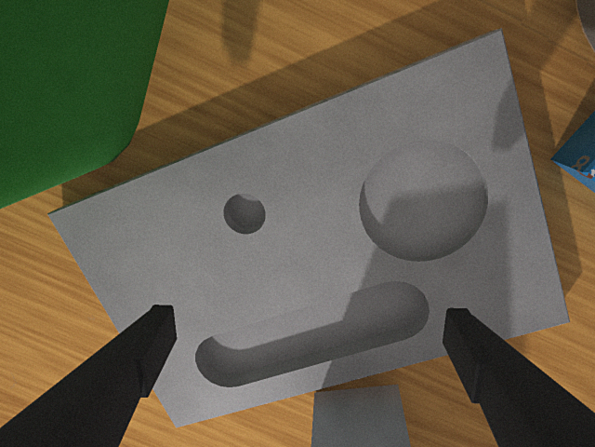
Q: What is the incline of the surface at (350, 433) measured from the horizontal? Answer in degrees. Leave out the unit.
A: 90
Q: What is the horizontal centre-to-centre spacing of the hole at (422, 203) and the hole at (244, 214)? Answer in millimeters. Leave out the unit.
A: 59
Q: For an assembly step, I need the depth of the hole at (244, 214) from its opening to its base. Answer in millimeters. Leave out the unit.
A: 6
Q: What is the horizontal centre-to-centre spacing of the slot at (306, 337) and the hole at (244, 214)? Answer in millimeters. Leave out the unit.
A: 52
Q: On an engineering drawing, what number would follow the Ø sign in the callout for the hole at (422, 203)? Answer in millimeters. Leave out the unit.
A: 41
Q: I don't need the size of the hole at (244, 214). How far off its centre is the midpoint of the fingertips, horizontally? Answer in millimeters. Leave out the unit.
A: 32
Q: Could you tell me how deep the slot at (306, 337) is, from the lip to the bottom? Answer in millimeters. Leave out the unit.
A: 8
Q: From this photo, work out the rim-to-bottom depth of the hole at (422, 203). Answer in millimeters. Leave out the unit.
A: 4
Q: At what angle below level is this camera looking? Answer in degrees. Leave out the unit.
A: 70
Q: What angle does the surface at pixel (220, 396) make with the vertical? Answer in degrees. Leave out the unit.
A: 90
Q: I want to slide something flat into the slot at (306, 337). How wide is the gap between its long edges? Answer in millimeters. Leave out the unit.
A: 25
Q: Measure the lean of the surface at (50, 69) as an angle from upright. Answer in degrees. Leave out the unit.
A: 0
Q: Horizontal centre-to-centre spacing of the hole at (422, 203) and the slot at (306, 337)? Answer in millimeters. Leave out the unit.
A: 65
